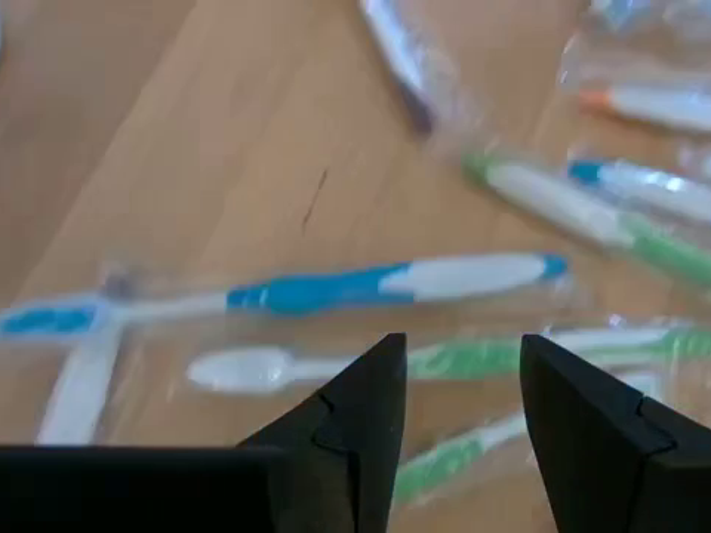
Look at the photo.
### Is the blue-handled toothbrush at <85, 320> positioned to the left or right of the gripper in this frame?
Left.

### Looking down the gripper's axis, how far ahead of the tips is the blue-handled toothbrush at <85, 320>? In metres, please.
0.030 metres.

